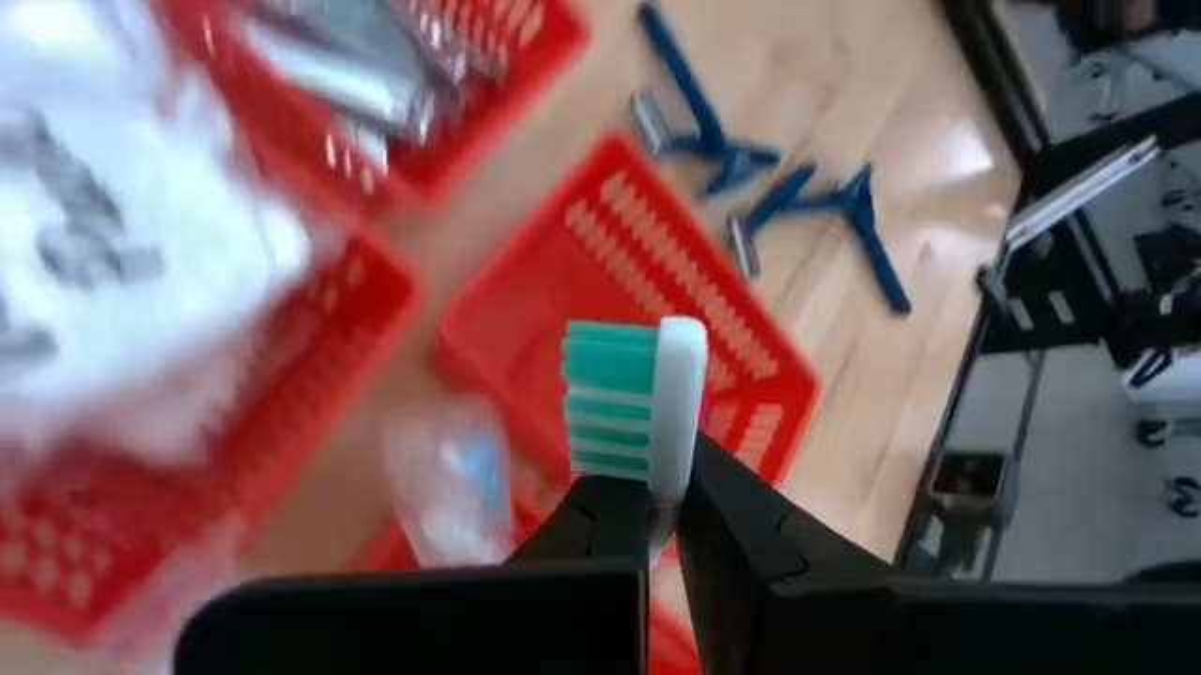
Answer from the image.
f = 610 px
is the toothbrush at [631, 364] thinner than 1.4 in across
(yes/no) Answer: Yes.
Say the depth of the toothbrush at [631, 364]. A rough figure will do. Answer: Approximately 8 cm.
